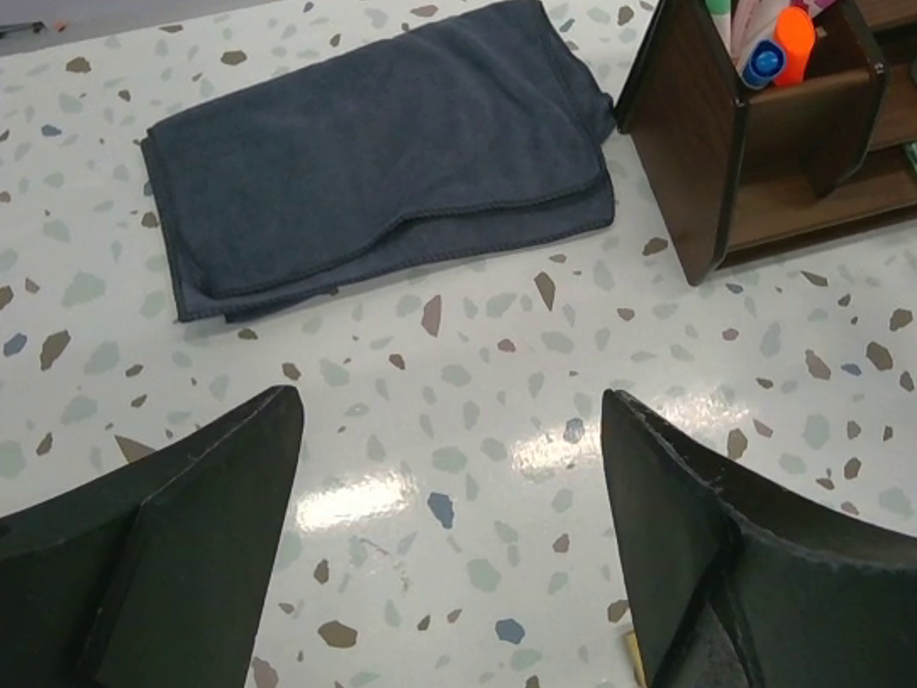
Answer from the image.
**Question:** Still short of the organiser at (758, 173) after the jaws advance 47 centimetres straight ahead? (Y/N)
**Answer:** N.

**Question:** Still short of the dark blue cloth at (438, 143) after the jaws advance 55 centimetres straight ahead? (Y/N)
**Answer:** N.

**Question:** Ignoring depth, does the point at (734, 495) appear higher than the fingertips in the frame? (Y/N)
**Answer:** N.

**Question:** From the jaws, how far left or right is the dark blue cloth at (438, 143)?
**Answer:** 2.2 centimetres to the left.

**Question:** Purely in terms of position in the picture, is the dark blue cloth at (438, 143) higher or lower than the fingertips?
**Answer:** Higher.

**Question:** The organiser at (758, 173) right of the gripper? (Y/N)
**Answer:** Y.

